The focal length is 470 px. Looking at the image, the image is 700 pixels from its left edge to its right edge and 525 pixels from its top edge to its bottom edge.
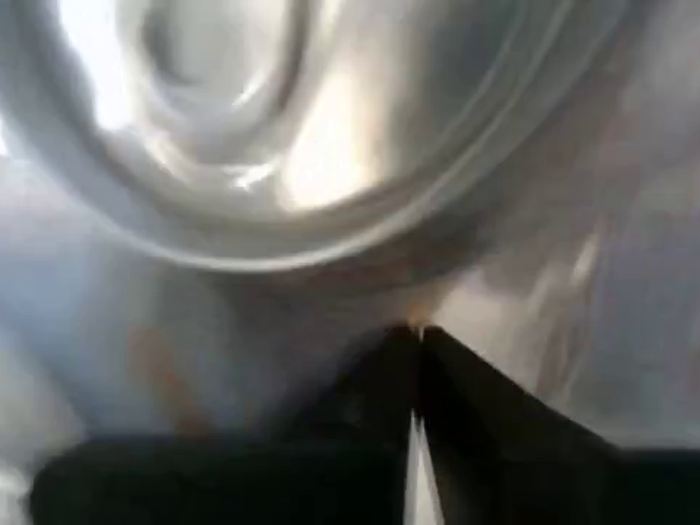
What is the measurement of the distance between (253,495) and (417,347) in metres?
0.060

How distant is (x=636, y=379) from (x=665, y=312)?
0.062ft

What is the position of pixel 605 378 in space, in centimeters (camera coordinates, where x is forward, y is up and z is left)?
(12.0, -3.0, -6.7)

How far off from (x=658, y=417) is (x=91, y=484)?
0.131 m

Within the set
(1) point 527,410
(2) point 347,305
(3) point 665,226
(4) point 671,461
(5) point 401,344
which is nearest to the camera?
(4) point 671,461

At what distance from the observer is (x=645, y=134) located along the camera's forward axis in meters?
0.113

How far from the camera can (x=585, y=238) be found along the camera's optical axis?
0.393 ft

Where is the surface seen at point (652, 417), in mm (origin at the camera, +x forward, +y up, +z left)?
(119, -40, -79)

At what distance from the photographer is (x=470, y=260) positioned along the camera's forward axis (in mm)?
133

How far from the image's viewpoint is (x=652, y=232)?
0.375ft

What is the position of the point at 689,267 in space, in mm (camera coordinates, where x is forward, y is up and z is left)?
(113, -1, -84)

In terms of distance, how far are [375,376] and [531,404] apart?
0.024 meters

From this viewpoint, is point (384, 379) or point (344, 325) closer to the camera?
point (384, 379)

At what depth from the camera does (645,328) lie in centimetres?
11.7

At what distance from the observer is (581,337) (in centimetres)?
12.1

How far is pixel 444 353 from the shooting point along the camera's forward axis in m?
0.087

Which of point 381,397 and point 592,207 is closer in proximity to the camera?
point 381,397

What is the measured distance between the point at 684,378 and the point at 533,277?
0.045m

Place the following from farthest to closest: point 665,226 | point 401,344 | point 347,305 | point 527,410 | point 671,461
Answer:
point 347,305 → point 665,226 → point 401,344 → point 527,410 → point 671,461

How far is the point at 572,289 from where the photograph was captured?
12.1 cm

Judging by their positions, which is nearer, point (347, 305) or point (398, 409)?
point (398, 409)

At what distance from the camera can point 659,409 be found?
0.118 m
